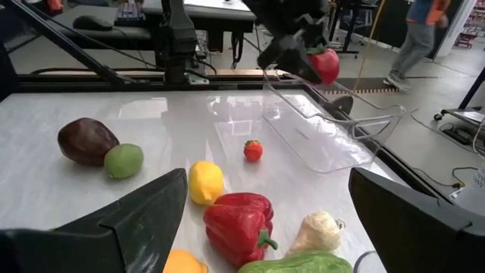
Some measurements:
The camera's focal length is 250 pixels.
**Which direction should a lid resting on the red pepper at [239, 220] be shifted in the image to cover the white garlic at [318, 232] instead, right or left?**
right

**To put the white garlic at [318, 232] at the image centre by turning the camera, should the camera turn right or left?**
right

